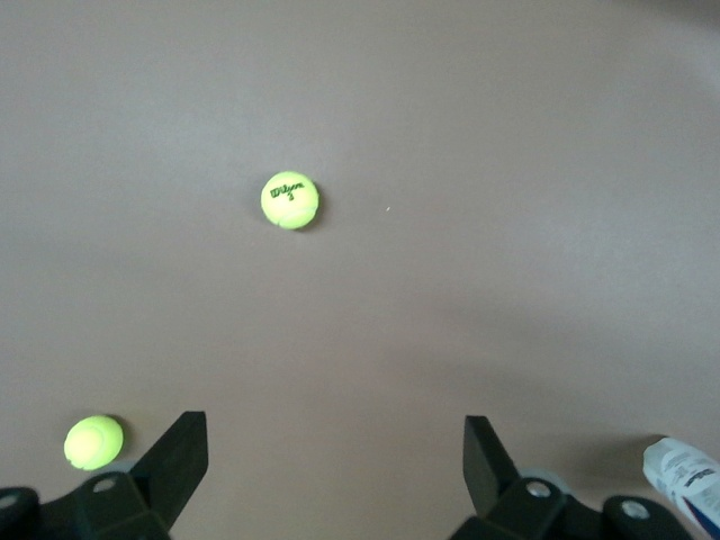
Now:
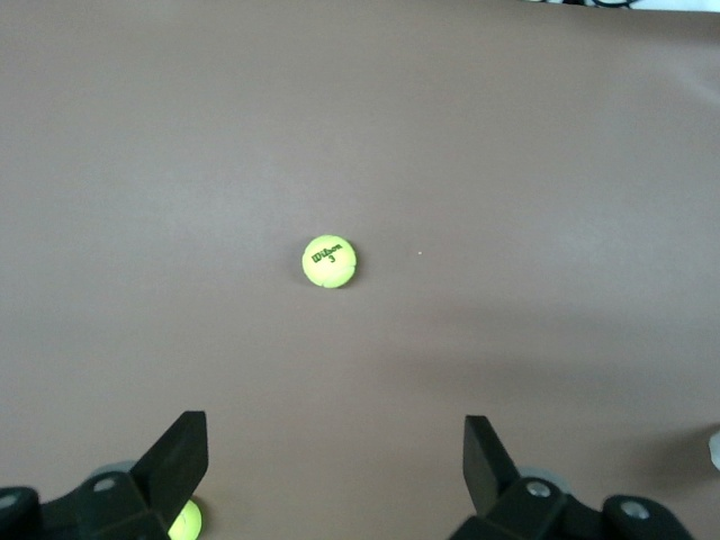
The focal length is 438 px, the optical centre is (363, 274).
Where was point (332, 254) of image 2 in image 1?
[291, 192]
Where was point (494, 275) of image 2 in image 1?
[461, 245]
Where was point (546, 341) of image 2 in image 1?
[502, 323]
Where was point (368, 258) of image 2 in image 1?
[333, 204]
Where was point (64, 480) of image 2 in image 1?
out of view
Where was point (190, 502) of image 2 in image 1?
[114, 421]
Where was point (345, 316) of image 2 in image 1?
[300, 262]
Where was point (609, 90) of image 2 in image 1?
[622, 68]
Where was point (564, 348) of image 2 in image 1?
[519, 333]
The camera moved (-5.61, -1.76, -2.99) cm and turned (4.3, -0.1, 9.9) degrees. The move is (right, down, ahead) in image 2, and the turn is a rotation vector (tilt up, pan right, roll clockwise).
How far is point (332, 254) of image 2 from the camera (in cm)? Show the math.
Match in image 1: (291, 192)
Lens distortion: small
With the camera's turn undone = (291, 192) rotated by (-4.3, 0.1, -9.9) degrees = (282, 239)
Parallax in x = 282 − 332 = -50 px
Pixels from centre = 282 − 363 = -81 px
Depth = (focal length × move right − pixels from centre × move ahead) / parallax = (438 × (-5.61) − (-81) × (-2.99)) / (-50) = (-2457.18 − 242.19) / (-50) = -2699.37 / (-50) = 54.0 cm
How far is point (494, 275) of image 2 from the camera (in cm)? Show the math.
Match in image 1: (461, 245)
Lens distortion: small
With the camera's turn undone = (461, 245) rotated by (-4.3, 0.1, -9.9) degrees = (458, 261)
Parallax in x = 458 − 494 = -36 px
Pixels from centre = 458 − 363 = 95 px
Depth = (focal length × move right − pixels from centre × move ahead) / parallax = (438 × (-5.61) − 95 × (-2.99)) / (-36) = (-2457.18 − (-284.05)) / (-36) = -2173.13 / (-36) = 60.4 cm
